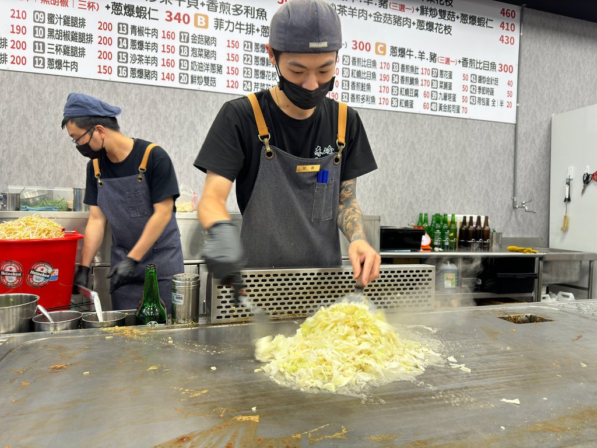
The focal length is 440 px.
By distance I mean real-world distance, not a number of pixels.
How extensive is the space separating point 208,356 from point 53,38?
3.51m

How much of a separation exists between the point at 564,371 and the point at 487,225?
12.1ft

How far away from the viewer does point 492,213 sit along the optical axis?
5.02 m

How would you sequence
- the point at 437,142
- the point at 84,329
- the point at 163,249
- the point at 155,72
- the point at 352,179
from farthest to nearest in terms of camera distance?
the point at 437,142 > the point at 155,72 > the point at 163,249 > the point at 352,179 > the point at 84,329

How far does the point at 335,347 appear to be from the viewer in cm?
132

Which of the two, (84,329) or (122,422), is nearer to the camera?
(122,422)

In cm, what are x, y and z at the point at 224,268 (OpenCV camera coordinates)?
(-23, 14, 136)

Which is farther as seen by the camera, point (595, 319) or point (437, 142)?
point (437, 142)

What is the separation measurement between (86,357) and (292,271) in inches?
29.4

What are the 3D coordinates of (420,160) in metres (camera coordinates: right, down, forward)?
(1.32, -0.69, 4.75)

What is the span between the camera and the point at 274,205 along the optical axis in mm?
1919

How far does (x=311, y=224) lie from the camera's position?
1.98m

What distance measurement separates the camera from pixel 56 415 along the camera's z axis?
0.94m

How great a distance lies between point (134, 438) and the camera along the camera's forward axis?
0.86m

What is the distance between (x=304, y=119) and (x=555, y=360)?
1305mm

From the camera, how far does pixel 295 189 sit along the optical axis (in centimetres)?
196

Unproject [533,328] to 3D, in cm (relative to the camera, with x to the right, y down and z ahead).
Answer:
(89, 40, 165)

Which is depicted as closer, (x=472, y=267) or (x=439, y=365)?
(x=439, y=365)

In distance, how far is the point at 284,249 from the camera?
1.93 m

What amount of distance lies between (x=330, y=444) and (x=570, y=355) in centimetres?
94

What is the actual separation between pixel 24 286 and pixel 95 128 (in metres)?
0.98

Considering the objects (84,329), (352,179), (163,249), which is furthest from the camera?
(163,249)

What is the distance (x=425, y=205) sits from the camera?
479 centimetres
